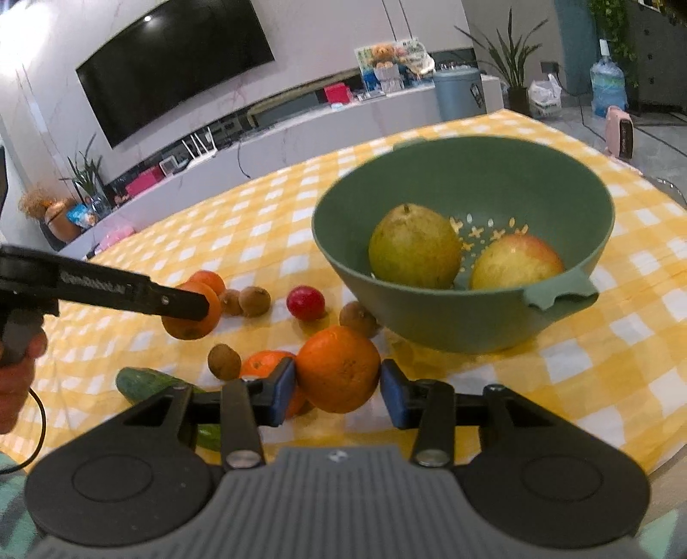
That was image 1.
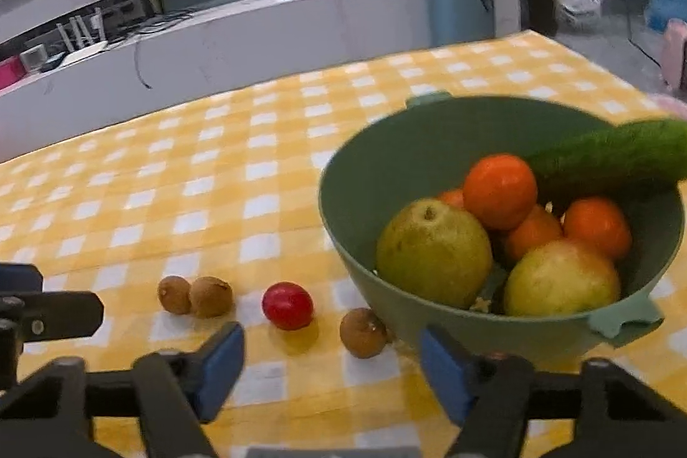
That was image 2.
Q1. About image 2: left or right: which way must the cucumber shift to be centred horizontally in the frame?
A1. left

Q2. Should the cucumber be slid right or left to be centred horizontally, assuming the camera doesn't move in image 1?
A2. right

